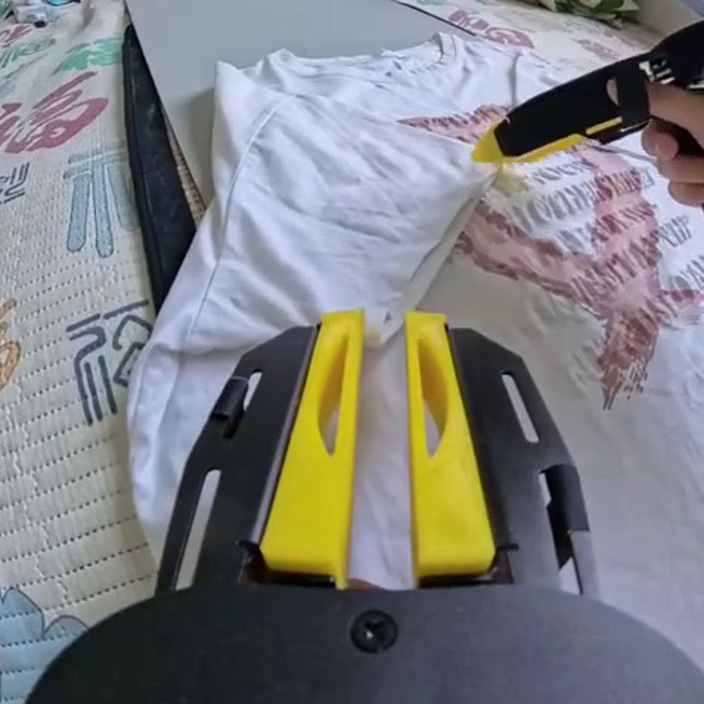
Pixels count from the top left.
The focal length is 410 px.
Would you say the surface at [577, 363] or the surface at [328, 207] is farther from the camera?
the surface at [328, 207]
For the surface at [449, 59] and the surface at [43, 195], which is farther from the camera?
the surface at [449, 59]
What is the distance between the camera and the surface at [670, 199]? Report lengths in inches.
~11.9 inches
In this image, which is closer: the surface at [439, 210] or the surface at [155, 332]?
the surface at [155, 332]
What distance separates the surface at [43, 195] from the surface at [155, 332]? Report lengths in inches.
~9.1 inches
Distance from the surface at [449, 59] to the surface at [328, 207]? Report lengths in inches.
~13.6 inches
